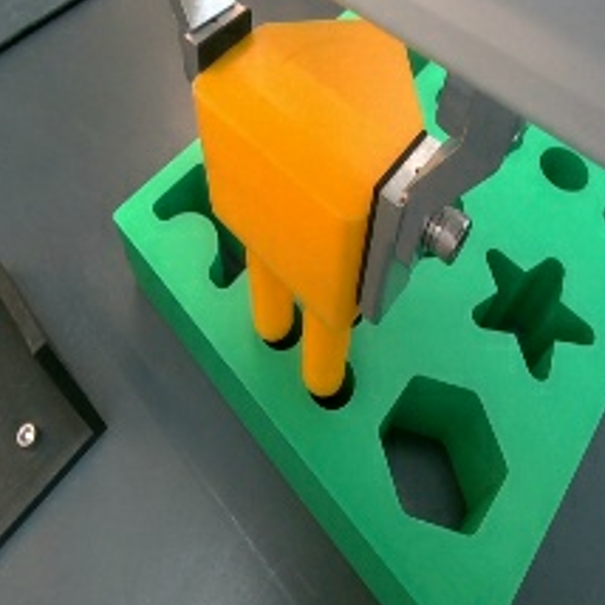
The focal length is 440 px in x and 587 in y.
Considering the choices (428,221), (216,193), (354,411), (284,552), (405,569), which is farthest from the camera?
(284,552)

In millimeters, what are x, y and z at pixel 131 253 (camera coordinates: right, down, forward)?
(-97, -21, 245)

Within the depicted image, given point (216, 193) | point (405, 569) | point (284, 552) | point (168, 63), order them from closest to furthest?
point (216, 193), point (405, 569), point (284, 552), point (168, 63)

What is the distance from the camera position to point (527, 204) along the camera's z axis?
24.9cm

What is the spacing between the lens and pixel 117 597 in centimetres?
20.5

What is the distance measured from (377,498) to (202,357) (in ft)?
0.360

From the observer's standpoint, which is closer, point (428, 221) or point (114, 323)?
point (428, 221)

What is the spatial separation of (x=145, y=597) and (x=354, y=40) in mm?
203

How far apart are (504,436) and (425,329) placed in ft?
0.159

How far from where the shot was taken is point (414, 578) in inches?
6.67

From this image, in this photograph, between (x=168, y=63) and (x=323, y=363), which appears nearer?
(x=323, y=363)

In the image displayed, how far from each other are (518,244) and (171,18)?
1.090 ft

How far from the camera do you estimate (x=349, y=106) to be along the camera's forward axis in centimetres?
12.5

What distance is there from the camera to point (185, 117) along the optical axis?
344 millimetres

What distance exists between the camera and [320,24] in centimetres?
14.7

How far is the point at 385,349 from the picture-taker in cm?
21.0

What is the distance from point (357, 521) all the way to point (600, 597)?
13.1 cm

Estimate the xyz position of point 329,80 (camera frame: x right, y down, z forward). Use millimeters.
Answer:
(8, -49, 131)

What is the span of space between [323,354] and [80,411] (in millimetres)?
130

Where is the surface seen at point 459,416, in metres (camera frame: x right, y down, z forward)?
(0.075, 0.041, 0.217)

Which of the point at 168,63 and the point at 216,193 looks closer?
the point at 216,193

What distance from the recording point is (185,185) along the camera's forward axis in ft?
0.839

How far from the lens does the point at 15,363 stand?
0.246 metres
